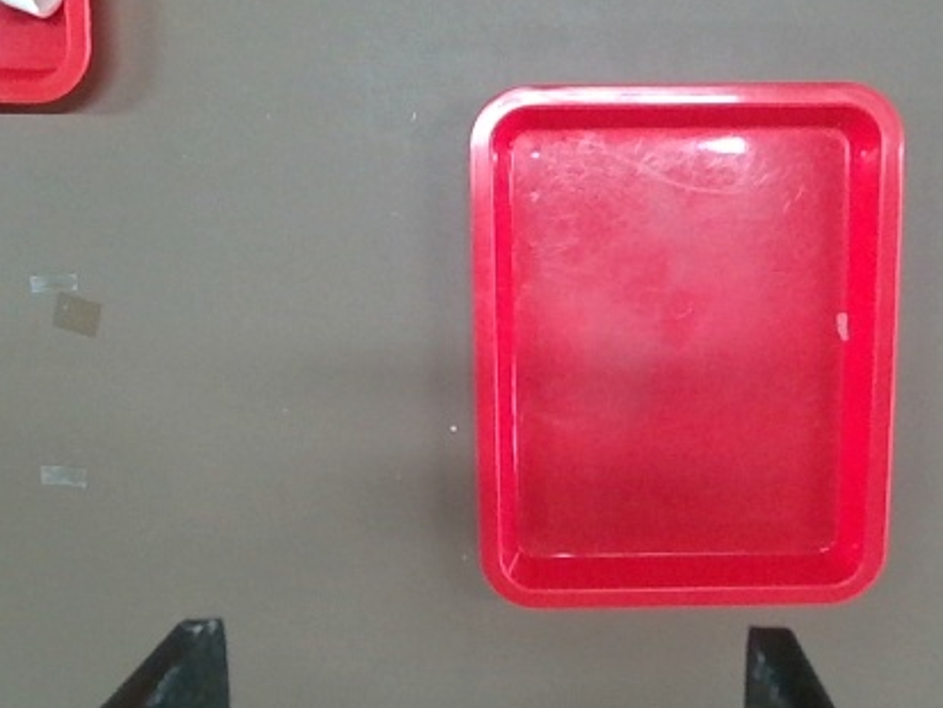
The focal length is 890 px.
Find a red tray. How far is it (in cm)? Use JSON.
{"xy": [686, 346], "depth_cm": 58.2}
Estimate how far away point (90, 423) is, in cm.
59.0
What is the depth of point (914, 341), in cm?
58.2
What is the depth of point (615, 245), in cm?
57.2
